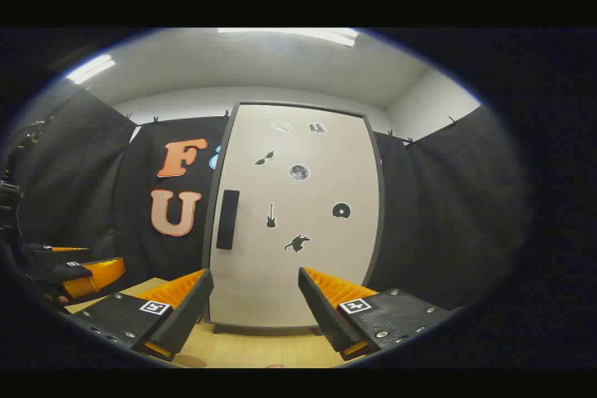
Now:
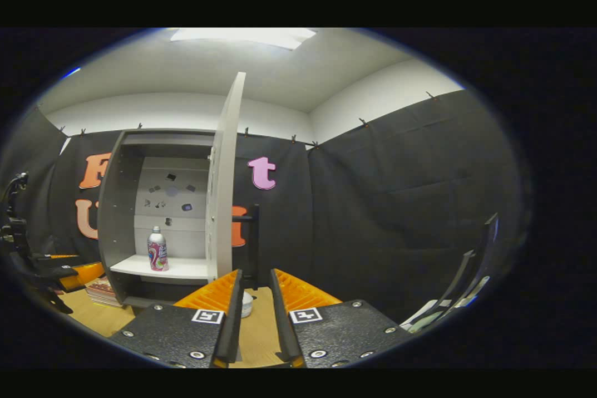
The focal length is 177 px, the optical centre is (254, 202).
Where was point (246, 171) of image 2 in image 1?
hidden
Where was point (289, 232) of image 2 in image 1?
[395, 234]
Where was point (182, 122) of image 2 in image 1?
[269, 115]
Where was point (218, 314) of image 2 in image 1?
on the gripper
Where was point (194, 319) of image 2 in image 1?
on the gripper
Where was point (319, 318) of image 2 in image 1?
on the gripper
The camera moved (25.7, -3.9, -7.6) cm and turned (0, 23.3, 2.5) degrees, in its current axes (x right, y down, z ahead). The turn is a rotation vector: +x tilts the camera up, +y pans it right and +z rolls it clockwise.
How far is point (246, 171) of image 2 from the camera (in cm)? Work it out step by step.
Same point in image 1: hidden, so can't triangulate
Depth ~ 126.0 cm
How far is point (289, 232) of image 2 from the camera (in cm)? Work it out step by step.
Same point in image 1: (395, 234)
Lens distortion: too large to triangulate
Depth ~ 122.6 cm
